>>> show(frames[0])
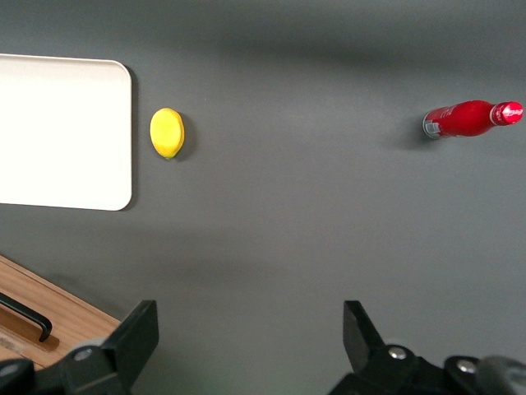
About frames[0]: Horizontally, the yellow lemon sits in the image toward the left.
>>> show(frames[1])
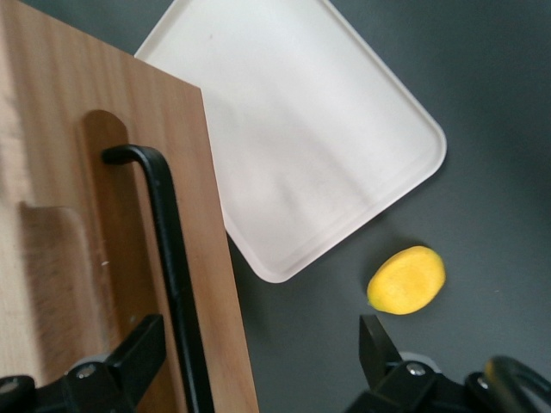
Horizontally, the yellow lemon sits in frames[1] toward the right.
